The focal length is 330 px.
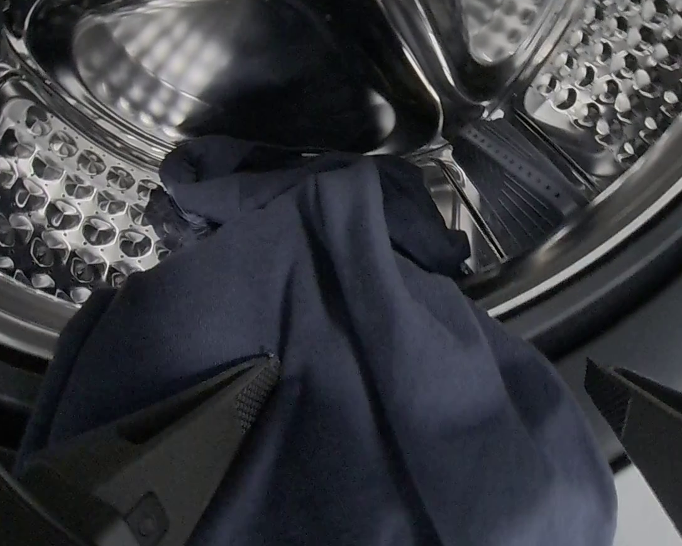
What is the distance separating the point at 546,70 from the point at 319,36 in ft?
0.74

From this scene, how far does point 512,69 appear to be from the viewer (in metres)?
0.25

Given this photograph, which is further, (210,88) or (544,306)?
(210,88)

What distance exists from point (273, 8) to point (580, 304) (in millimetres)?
268

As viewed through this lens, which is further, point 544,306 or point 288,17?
point 288,17

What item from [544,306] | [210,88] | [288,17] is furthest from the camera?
[210,88]

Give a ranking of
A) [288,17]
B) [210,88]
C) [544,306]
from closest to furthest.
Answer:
[544,306], [288,17], [210,88]

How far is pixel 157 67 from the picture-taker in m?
0.22

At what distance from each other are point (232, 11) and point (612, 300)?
0.955ft

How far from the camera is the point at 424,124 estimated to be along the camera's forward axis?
0.959 feet

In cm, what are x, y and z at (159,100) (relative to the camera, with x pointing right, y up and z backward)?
(-15.6, 13.1, -23.6)

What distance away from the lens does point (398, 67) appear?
244mm

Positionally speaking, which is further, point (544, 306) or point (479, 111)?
point (479, 111)

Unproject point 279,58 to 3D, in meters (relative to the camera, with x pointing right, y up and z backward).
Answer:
(-0.058, 0.166, -0.229)

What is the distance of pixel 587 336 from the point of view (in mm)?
103

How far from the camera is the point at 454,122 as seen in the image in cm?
28.6

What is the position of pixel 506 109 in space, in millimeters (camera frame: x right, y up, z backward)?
(166, 167, -276)

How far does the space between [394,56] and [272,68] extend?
0.10 meters

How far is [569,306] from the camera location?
10.4 centimetres

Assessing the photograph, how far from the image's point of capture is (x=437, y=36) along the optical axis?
8.62 inches

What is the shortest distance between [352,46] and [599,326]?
26.1cm

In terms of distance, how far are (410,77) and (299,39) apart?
10.4 cm

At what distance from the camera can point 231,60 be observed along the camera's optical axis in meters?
0.23
